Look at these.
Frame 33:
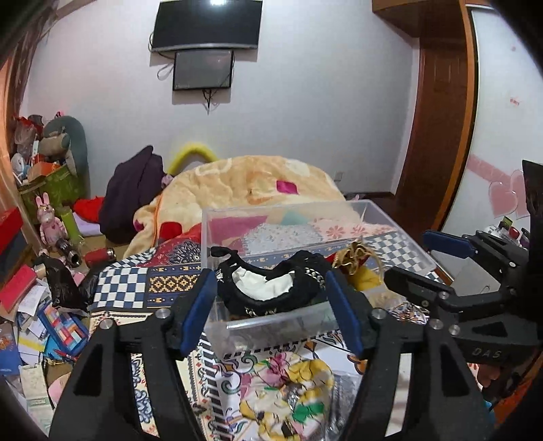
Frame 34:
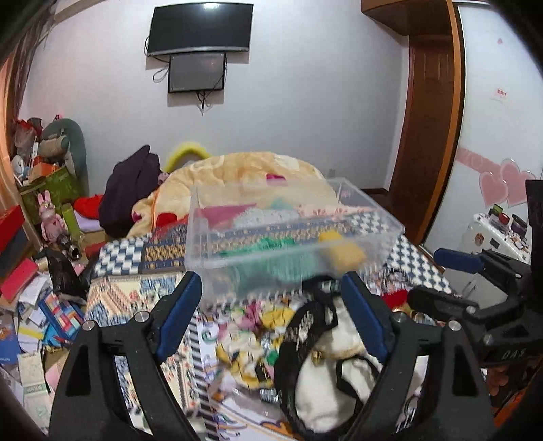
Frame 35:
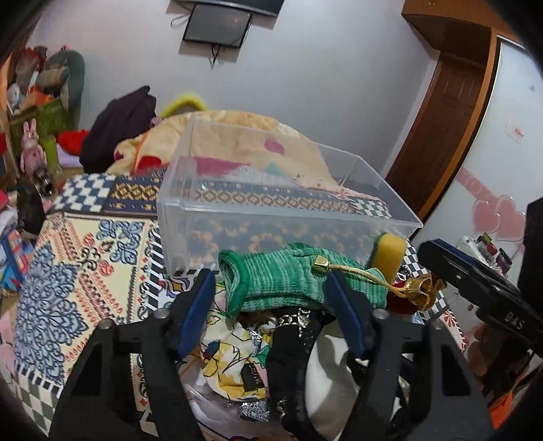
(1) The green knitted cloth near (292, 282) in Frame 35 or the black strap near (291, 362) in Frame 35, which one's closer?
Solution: black strap
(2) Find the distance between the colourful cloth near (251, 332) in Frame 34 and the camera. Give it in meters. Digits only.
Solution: 0.16
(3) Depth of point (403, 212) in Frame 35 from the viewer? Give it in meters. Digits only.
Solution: 0.22
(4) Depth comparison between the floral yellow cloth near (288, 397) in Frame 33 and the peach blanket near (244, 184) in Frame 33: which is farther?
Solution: peach blanket
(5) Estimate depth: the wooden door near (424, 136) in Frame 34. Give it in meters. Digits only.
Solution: 1.58
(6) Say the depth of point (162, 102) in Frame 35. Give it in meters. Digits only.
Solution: 1.17
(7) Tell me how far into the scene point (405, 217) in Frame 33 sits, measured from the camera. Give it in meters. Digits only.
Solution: 2.01
